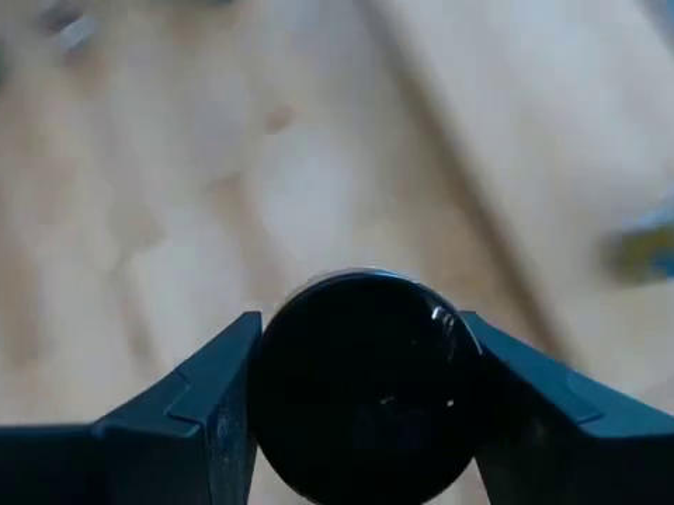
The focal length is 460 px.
Prompt: Give me the range from the camera to the point at [372, 166]. Measure in centimetres.
Response: ~36.9 cm

Prompt: Judging from the image, how far is the point at [525, 149] from the point at [21, 303]? Measure in centimetres.
Response: ~38.7 cm

Prompt: Give me the range from the camera to the point at [155, 178]. Measure in centimetres.
Response: ~35.2 cm

Prompt: Estimate depth: the point at [274, 114]. Measure in centimetres.
Response: ~37.2 cm

Prompt: Work out how far the point at [617, 176] is from the camera's viewpoint. Measure in centimetres.
Response: ~33.3 cm

Prompt: How far is the point at [83, 302] from me, looking through this camera? Measure in centimetres.
Response: ~32.8 cm

Prompt: What depth does the camera see the point at [525, 149] at? Measure in centimetres.
Response: ~33.2 cm

